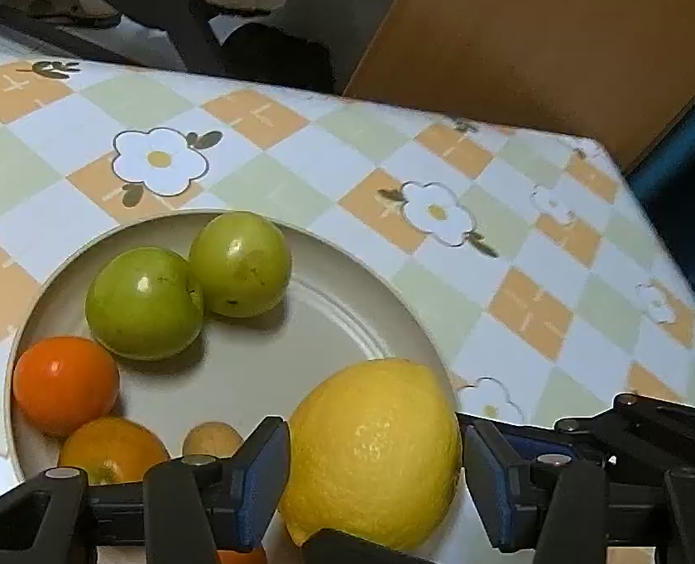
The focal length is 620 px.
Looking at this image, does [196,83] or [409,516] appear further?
[196,83]

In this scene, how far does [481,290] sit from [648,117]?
0.35 m

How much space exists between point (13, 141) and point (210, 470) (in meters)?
0.27

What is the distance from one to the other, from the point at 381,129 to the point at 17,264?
0.895 feet

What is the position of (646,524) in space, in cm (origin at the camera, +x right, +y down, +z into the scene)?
(5.3, 4.3, 9.5)

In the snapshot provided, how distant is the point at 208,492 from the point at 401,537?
64 millimetres

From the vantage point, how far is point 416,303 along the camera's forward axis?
1.144ft

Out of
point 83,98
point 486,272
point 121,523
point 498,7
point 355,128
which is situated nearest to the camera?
point 121,523

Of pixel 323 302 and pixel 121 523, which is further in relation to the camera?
pixel 323 302

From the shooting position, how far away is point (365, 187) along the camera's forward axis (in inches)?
15.43

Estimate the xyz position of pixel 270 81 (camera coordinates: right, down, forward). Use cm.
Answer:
(-14.4, -37.2, 110.4)

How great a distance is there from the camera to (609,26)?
1.708ft

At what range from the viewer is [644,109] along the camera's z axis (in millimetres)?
573

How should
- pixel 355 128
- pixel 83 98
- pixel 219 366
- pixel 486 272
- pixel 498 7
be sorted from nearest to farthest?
pixel 219 366 → pixel 83 98 → pixel 486 272 → pixel 355 128 → pixel 498 7

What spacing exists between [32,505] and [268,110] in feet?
1.14

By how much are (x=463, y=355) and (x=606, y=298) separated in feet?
0.51

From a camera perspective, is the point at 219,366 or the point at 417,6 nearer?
the point at 219,366

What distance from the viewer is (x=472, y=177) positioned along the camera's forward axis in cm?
44.9

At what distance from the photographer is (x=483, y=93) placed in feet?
1.99

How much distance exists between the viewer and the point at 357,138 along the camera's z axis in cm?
42.1

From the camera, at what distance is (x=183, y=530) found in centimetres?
8.1

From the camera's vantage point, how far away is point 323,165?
15.34 inches

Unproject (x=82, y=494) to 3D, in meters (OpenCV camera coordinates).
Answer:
(-0.046, 0.036, 0.095)
